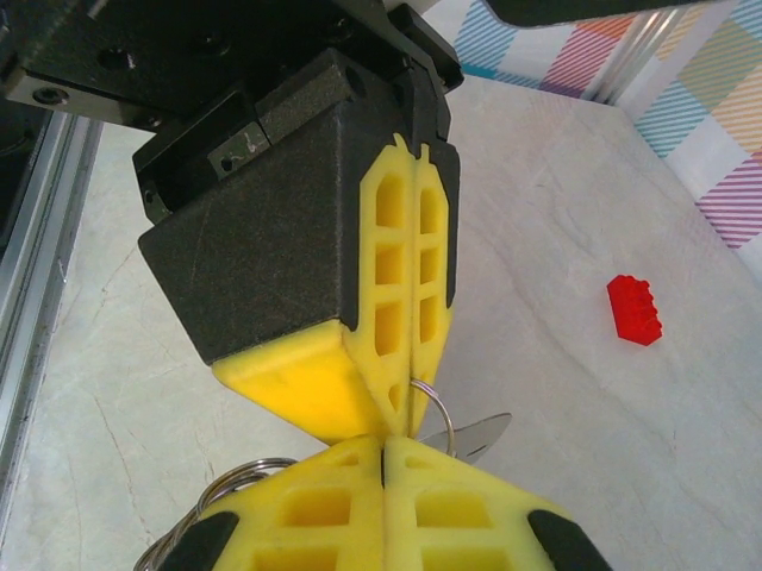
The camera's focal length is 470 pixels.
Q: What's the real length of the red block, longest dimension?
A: 6.9cm
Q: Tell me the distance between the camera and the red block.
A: 42.3cm
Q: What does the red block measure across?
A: 3.7cm
